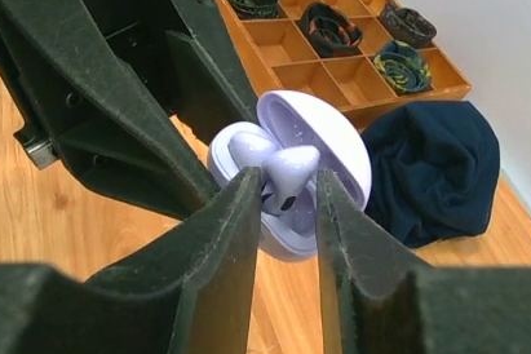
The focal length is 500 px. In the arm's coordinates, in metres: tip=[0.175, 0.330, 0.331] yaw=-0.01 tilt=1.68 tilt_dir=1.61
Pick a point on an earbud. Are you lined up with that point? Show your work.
Earbud: pixel (291, 167)
Going straight down, the gripper lands at: (287, 181)
Gap right in the picture ≈ -0.001 m
Gap up in the picture ≈ 0.000 m
Picture right, in the arm's axes = (cos(yaw), sin(yaw)) = (cos(-0.01), sin(-0.01)) = (1.000, -0.010)
Picture up, in the arm's axes = (-sin(yaw), cos(yaw)) = (0.010, 1.000)
Move = gap right * picture right + gap up * picture up = -0.001 * (1.000, -0.010) + 0.000 * (0.010, 1.000) = (-0.001, 0.000) m
New position = tip + move = (0.175, 0.330) + (-0.001, 0.000) = (0.174, 0.330) m
Length of the move = sqrt((-0.001)^2 + 0.000^2) = 0.001 m
Lined up (within 0.02 m)? 0.001 < 0.02, so yes
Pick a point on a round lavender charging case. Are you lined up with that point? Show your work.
Round lavender charging case: pixel (293, 118)
Going straight down, the gripper lands at: (287, 181)
Gap right in the picture ≈ -0.002 m
Gap up in the picture ≈ 0.017 m
Picture right, in the arm's axes = (cos(yaw), sin(yaw)) = (cos(-0.01), sin(-0.01)) = (1.000, -0.010)
Picture up, in the arm's axes = (-sin(yaw), cos(yaw)) = (0.010, 1.000)
Move = gap right * picture right + gap up * picture up = -0.002 * (1.000, -0.010) + 0.017 * (0.010, 1.000) = (-0.002, 0.017) m
New position = tip + move = (0.175, 0.330) + (-0.002, 0.017) = (0.173, 0.347) m
Length of the move = sqrt((-0.002)^2 + 0.017^2) = 0.017 m
Lined up (within 0.02 m)? 0.017 < 0.02, so yes
